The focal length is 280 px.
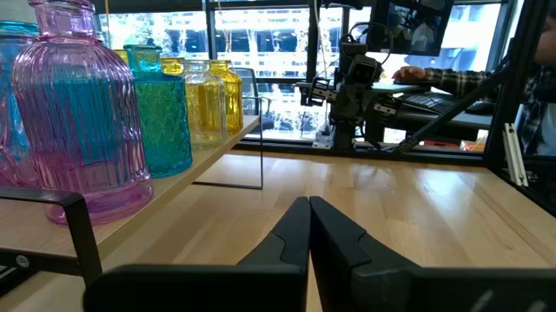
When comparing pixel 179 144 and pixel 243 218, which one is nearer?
pixel 179 144

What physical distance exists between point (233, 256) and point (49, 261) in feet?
0.804

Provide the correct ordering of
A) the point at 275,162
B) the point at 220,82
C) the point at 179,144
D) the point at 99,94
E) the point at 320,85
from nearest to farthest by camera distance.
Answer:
the point at 99,94
the point at 179,144
the point at 220,82
the point at 320,85
the point at 275,162

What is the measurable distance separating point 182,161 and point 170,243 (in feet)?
0.639

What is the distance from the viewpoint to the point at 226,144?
34.3 centimetres

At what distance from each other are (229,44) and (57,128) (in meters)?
3.196

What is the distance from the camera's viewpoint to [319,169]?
2.192 feet

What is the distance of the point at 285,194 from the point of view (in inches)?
21.48

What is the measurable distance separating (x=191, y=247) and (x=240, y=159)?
0.369 m

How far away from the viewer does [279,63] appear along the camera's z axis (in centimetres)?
304.3

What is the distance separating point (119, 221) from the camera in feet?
0.574

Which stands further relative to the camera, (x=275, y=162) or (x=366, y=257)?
(x=275, y=162)

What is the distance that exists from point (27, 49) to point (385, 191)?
54.8 centimetres

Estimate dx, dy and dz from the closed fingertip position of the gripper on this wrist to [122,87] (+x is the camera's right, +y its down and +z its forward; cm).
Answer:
(-10.5, -6.2, 5.8)

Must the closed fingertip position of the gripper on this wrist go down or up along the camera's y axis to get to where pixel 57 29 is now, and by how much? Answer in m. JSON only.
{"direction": "up", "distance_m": 0.092}

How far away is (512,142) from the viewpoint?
0.649 metres

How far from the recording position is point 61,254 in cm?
14.2

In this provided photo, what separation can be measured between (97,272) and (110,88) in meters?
0.102

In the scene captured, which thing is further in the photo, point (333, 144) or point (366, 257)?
point (333, 144)

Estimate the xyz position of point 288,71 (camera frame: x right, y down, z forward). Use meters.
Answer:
(0.092, -0.956, 3.054)

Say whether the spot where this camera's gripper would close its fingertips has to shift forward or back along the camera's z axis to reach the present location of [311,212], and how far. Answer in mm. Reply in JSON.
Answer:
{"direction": "back", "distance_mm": 21}

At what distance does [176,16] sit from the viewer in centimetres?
303.5

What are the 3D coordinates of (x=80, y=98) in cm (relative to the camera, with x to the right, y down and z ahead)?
(-11.0, -3.3, 15.3)

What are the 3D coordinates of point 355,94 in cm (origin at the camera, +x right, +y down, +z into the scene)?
(15.1, -13.1, 56.4)

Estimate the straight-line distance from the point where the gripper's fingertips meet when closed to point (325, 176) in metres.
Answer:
0.532

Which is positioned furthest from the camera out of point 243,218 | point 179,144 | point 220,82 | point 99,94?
point 243,218

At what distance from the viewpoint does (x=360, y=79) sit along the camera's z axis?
22.23 inches
